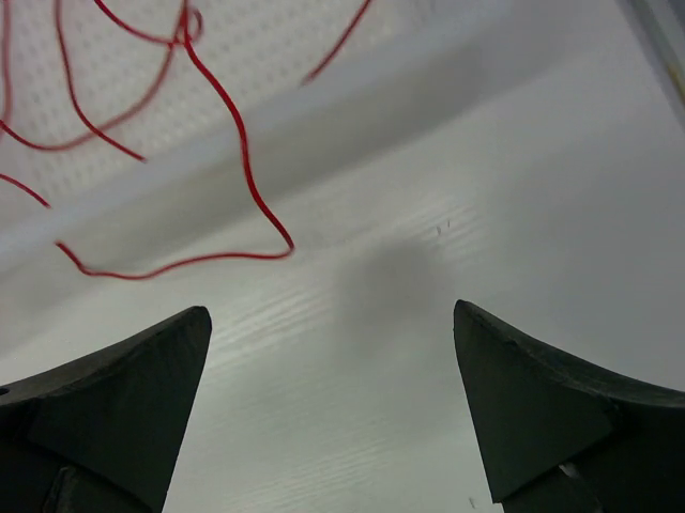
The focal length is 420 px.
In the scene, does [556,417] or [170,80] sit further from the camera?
[170,80]

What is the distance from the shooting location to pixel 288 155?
261mm

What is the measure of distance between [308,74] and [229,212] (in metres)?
0.10

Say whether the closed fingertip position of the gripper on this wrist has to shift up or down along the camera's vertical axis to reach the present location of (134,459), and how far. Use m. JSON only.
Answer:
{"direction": "down", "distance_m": 0.027}

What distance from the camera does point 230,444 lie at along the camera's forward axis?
0.27m

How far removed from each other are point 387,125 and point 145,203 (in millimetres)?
164

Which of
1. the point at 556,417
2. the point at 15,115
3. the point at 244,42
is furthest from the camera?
the point at 15,115

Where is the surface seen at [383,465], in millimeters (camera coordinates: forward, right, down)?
(252, 23, 124)

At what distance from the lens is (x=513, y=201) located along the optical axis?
24.1 centimetres

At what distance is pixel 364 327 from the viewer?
0.25 metres

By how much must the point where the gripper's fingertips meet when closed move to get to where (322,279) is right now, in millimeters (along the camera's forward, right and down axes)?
(109, -8, -7)

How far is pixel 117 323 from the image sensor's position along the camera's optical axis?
0.28 metres

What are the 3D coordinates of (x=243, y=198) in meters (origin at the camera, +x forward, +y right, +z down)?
(0.266, -0.063, -0.039)

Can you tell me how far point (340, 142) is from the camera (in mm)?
256

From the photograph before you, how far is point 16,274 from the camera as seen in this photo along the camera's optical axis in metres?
0.29

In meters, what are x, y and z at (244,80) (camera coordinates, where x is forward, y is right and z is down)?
(0.262, -0.062, -0.112)

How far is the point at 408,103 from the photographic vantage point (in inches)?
9.85

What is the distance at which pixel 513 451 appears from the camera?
0.323 ft

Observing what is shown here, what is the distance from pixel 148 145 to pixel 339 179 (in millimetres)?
127

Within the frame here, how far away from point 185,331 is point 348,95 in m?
0.18

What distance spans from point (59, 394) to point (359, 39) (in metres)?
0.24

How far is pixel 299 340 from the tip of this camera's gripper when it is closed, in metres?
0.12

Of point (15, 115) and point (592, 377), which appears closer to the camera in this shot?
point (592, 377)

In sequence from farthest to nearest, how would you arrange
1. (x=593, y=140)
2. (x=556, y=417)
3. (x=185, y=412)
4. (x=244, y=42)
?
(x=244, y=42)
(x=593, y=140)
(x=185, y=412)
(x=556, y=417)

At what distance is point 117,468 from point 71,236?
24.6cm

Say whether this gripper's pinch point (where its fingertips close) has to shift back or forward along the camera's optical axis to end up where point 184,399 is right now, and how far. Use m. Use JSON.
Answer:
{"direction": "back", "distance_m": 0.023}

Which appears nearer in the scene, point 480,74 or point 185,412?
point 185,412
